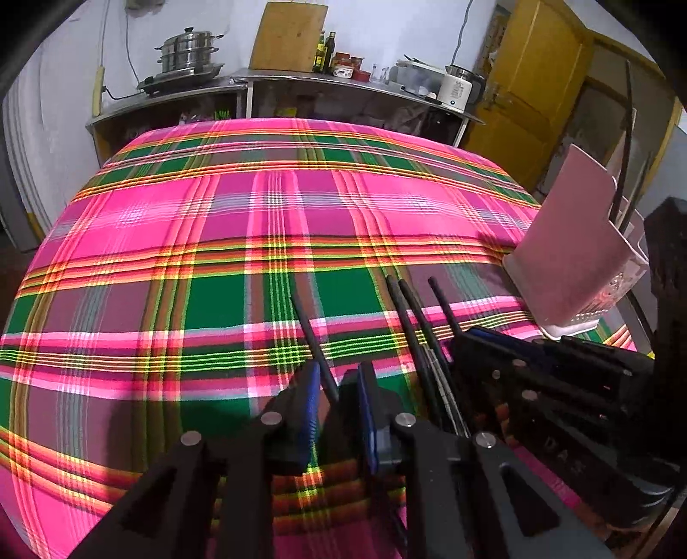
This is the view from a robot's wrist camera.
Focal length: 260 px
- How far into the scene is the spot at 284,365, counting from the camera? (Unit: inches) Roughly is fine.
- 5 in or so.
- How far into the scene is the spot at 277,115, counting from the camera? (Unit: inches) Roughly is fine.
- 43 in or so.
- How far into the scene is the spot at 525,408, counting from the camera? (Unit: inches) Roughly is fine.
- 3 in or so.
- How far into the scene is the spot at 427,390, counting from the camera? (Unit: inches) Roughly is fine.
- 5 in or so.
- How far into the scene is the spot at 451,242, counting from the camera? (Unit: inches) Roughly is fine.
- 8 in or so.
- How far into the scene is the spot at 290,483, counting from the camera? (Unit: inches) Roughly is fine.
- 4 in or so.
